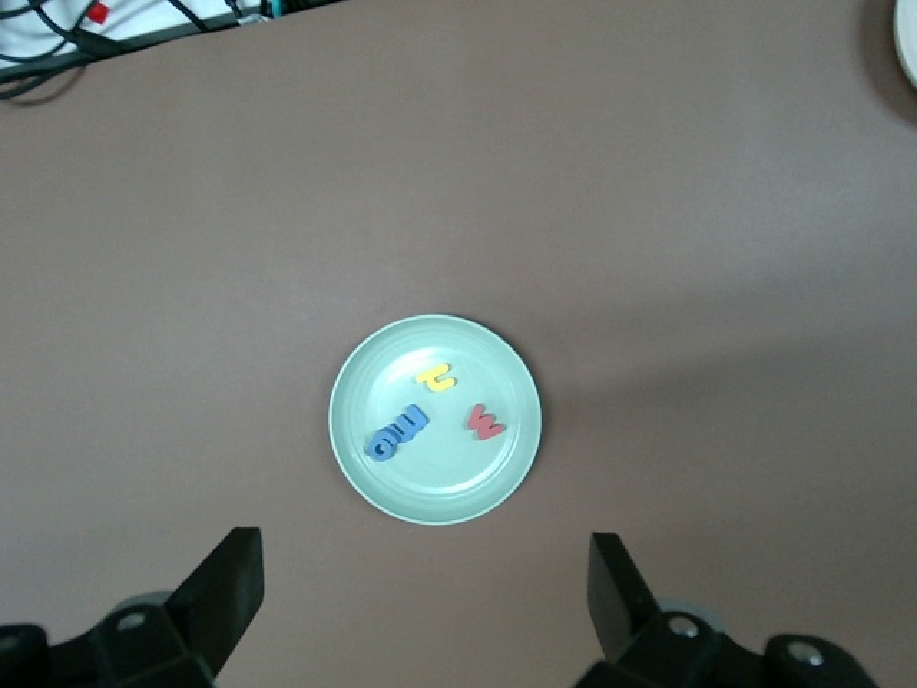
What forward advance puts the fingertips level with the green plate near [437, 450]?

375 mm

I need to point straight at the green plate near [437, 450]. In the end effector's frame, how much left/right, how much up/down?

15 mm to the left / 69 mm down

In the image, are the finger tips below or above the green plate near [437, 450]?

below

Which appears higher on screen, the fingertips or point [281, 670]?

the fingertips

